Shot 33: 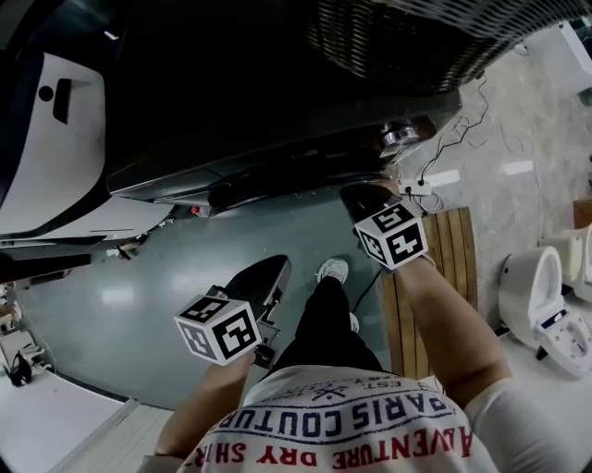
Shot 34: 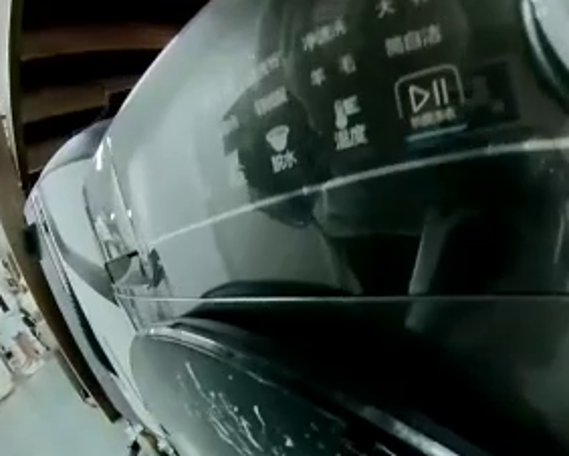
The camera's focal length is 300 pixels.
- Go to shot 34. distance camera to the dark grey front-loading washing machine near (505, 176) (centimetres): 7
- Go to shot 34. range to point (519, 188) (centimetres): 7
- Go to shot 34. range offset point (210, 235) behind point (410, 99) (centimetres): 8
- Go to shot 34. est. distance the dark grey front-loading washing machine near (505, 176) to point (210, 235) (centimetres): 13
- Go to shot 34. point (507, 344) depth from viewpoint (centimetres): 7
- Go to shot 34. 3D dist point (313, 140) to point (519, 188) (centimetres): 6
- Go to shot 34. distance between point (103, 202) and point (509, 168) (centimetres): 30
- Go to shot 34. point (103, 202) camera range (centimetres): 27
